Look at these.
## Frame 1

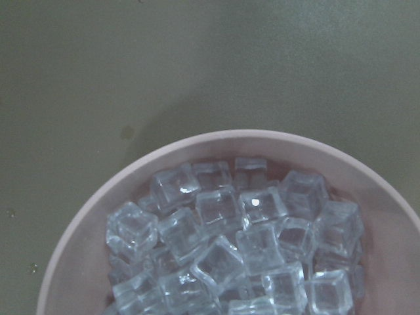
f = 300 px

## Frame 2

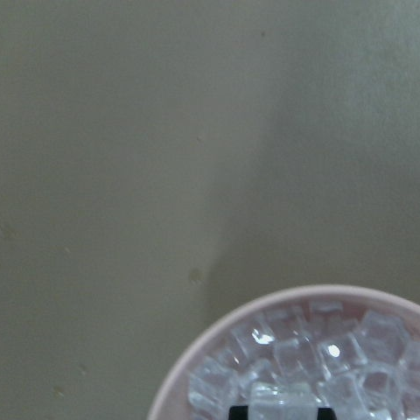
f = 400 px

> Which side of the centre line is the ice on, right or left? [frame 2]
right
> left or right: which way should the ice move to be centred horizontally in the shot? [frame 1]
left
